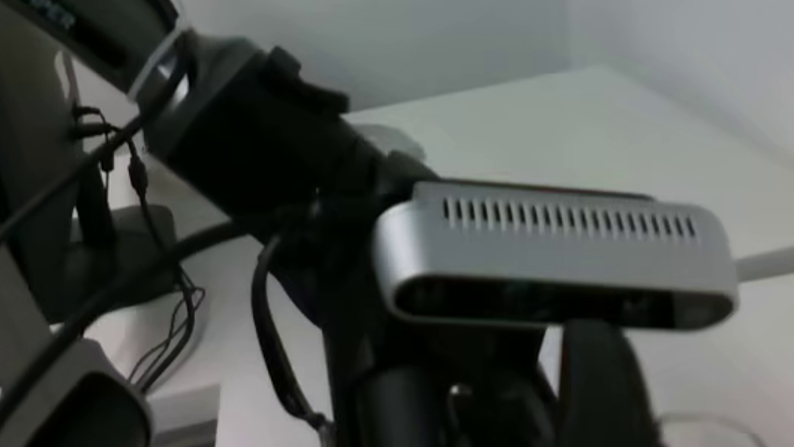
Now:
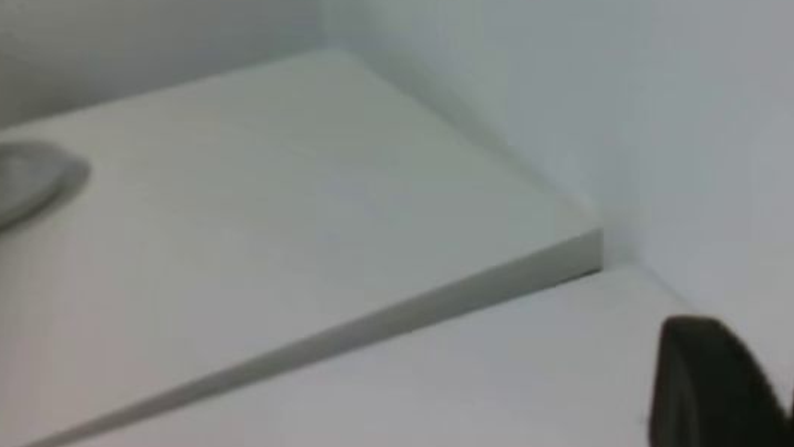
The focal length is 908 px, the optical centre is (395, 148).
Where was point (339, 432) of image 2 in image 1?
[695, 345]
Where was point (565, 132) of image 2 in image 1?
out of view
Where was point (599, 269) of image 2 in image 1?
out of view
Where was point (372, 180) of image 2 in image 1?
[676, 173]
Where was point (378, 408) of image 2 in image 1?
[722, 332]
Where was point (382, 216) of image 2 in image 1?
[693, 200]
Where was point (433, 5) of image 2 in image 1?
[728, 33]
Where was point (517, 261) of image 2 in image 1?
out of view
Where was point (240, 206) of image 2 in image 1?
[570, 185]
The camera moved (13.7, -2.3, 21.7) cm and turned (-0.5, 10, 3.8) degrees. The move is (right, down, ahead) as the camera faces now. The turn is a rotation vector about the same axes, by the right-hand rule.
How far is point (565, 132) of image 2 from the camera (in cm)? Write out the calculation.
Match in image 1: out of view, so can't triangulate
Depth by eye ≈ 64.7 cm
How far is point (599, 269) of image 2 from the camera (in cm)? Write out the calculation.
Match in image 1: out of view, so can't triangulate
Depth by eye ≈ 63.3 cm
